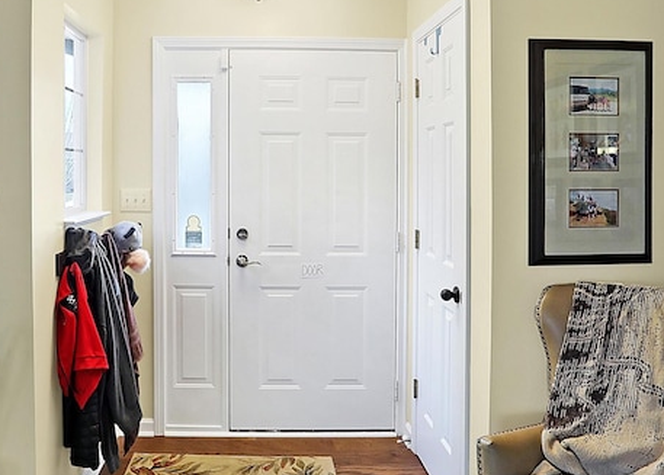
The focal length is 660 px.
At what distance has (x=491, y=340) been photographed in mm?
2378

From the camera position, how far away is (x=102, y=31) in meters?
3.12

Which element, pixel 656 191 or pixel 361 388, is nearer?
pixel 656 191

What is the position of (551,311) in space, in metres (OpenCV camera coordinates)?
(0.74, 0.25, 2.30)

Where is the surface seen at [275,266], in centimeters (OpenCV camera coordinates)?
(-30, 15, 348)

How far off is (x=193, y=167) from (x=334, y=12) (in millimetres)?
1096

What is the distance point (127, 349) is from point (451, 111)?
5.45 feet

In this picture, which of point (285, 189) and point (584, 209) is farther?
point (285, 189)

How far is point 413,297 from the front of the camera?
11.2 ft

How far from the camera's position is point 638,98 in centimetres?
243

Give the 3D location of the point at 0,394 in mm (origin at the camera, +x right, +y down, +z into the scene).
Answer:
(-1155, 548, 2236)

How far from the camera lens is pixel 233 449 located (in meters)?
3.34

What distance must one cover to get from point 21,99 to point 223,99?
1.33 m

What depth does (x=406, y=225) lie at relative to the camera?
11.5 ft

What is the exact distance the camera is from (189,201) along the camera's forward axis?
345cm

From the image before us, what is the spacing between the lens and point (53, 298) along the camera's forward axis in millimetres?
2419

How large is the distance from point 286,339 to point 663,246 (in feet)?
6.02

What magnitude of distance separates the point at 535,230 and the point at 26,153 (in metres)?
1.79

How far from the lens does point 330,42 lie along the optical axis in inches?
134

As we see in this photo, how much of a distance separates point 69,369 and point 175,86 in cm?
161
